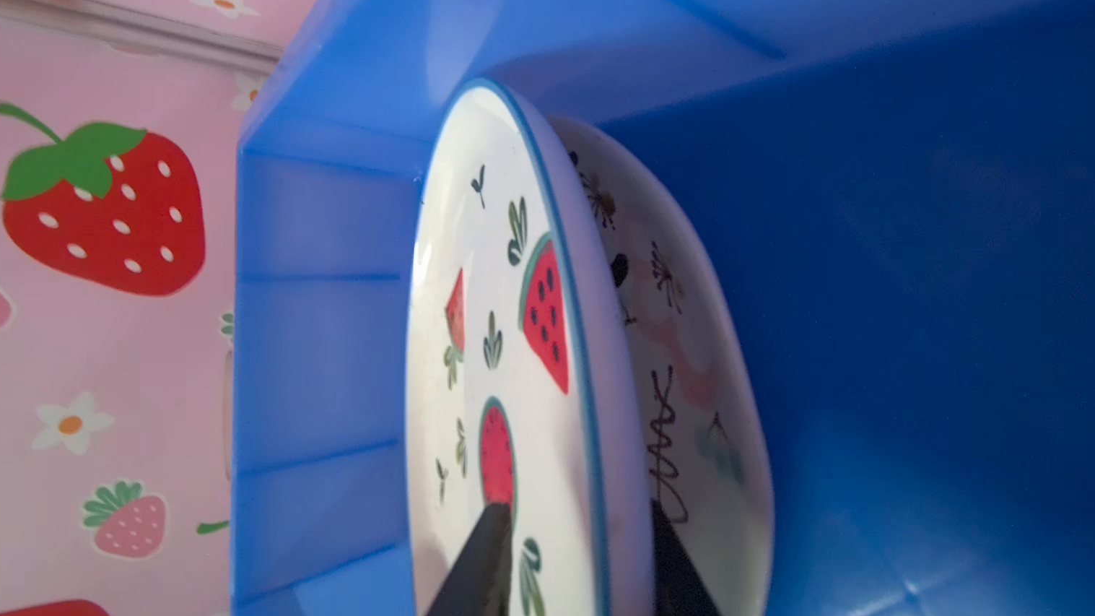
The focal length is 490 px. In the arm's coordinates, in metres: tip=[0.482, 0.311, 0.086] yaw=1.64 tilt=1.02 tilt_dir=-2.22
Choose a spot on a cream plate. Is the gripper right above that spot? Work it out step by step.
Cream plate: at (494, 456)
Spot straight below the gripper: (662, 497)
Error right in the picture: about -0.042 m
Error up in the picture: about 0.004 m
Picture right, in the arm's axes = (cos(yaw), sin(yaw)) = (cos(1.64), sin(1.64)) = (-0.069, 0.998)
Picture up, in the arm's axes = (-sin(yaw), cos(yaw)) = (-0.998, -0.069)
Move = error right * picture right + error up * picture up = -0.042 * (-0.069, 0.998) + 0.004 * (-0.998, -0.069) = (-0.001, -0.042) m
New position = tip + move = (0.482, 0.311) + (-0.001, -0.042) = (0.481, 0.269) m
Length of the move = sqrt((-0.001)^2 + (-0.042)^2) = 0.042 m
Lined up (within 0.02 m)? 0.042 >= 0.02, so no
